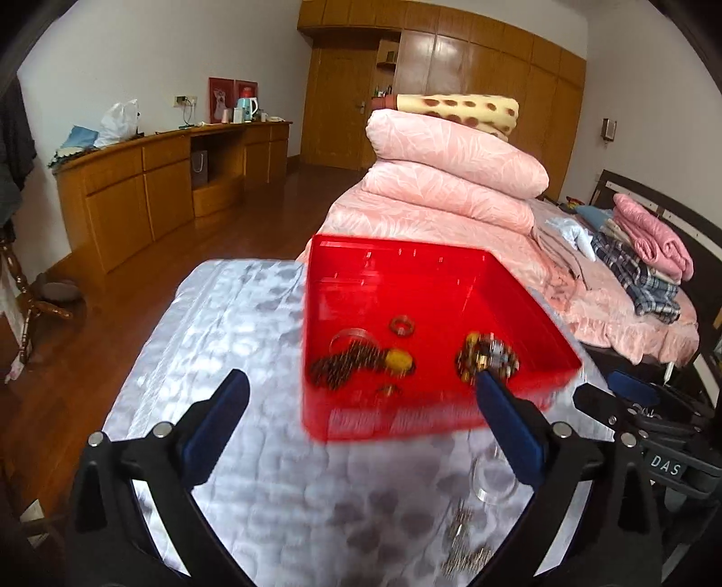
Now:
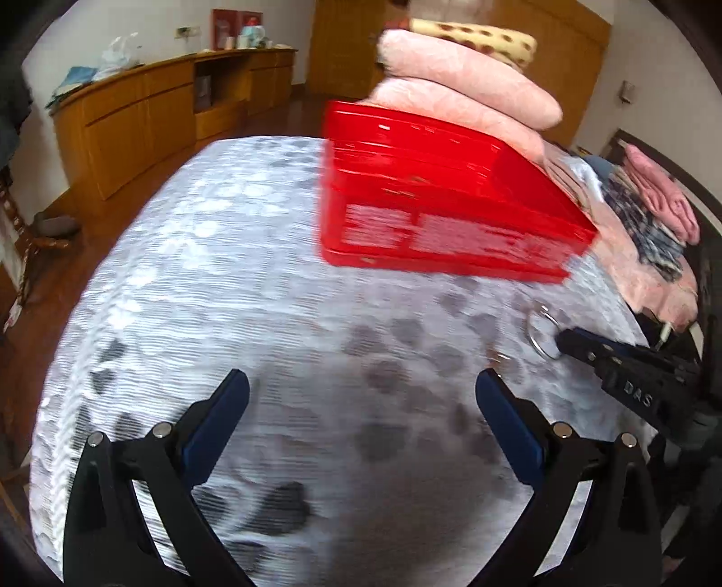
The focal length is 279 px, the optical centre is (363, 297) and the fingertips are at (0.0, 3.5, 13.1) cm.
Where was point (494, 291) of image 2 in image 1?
[469, 445]
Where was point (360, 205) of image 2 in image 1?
[342, 409]
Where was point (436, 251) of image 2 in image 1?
[412, 428]
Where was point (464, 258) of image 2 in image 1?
[442, 424]
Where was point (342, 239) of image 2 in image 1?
[327, 430]
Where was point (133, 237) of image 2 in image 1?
[136, 392]
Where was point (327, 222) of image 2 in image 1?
[313, 412]
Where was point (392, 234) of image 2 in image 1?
[372, 422]
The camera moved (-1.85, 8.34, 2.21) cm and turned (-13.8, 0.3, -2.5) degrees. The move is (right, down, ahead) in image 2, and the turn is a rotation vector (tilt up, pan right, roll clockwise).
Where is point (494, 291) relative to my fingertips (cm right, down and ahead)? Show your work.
Same point in image 1: (469, 445)
Lens distortion: too large to triangulate
Estimated depth ≈ 20.2 cm
Right of the camera ≈ 10.3 cm
Down from the camera ≈ -0.5 cm
Offset = (right, down, depth) - fingertips = (10.3, -0.5, 20.2) - (0.0, 3.5, 13.1) = (10.3, -4.0, 7.1) cm
Between the fingers? no
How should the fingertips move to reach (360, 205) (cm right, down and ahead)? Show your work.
Same point in image 1: (342, 409)
Lens distortion: too large to triangulate
Estimated depth ≈ 15.1 cm
Right of the camera ≈ -0.1 cm
Down from the camera ≈ -5.2 cm
Offset = (right, down, depth) - fingertips = (-0.1, -5.2, 15.1) - (0.0, 3.5, 13.1) = (-0.1, -8.7, 2.0) cm
Between the fingers? no
